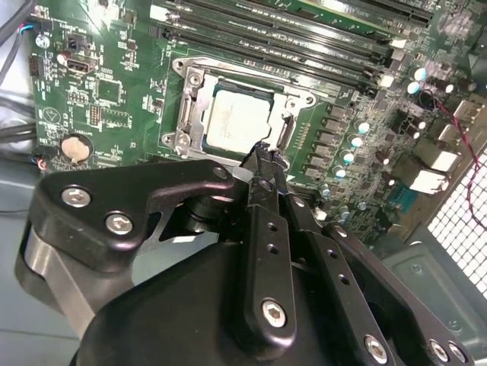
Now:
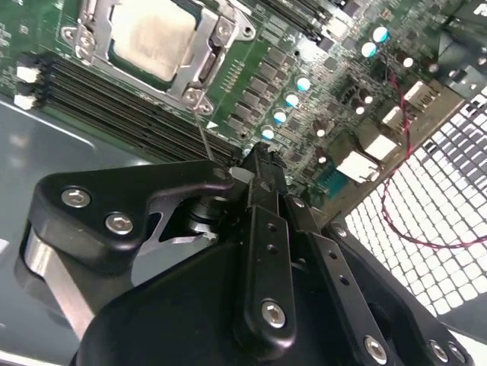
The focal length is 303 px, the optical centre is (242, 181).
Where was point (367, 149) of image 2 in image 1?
[433, 165]
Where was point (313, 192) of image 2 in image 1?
[387, 210]
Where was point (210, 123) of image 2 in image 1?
[288, 176]
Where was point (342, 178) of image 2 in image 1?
[413, 193]
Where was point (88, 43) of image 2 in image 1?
[185, 142]
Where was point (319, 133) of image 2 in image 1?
[385, 162]
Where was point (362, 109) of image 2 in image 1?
[418, 133]
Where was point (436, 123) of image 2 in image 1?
out of view
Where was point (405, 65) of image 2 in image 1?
[448, 91]
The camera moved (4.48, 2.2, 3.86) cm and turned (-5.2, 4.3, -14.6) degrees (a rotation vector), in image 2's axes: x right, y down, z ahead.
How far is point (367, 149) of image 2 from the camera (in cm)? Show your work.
Same point in image 1: (433, 165)
Lens distortion: small
Corrected for the turn = (433, 165) rotated by (5.2, -4.3, 14.6) degrees = (404, 183)
Parallax in x = 404 - 367 = 37 px
Pixels from centre = 404 - 242 = 162 px
Depth = (focal length × move right - pixels from centre × move ahead) / parallax = (303 × 4.48 - 162 × 3.86) / 37 = (1357.44 - 625.32) / 37 = 732.12 / 37 = 19.8 cm
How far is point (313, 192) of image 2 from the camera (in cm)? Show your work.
Same point in image 1: (387, 210)
Lens distortion: small
Corrected for the turn = (387, 210) rotated by (5.2, -4.3, 14.6) degrees = (351, 214)
Parallax in x = 351 - 313 = 38 px
Pixels from centre = 351 - 242 = 109 px
Depth = (focal length × move right - pixels from centre × move ahead) / parallax = (303 × 4.48 - 109 × 3.86) / 38 = (1357.44 - 420.74) / 38 = 936.7 / 38 = 24.7 cm
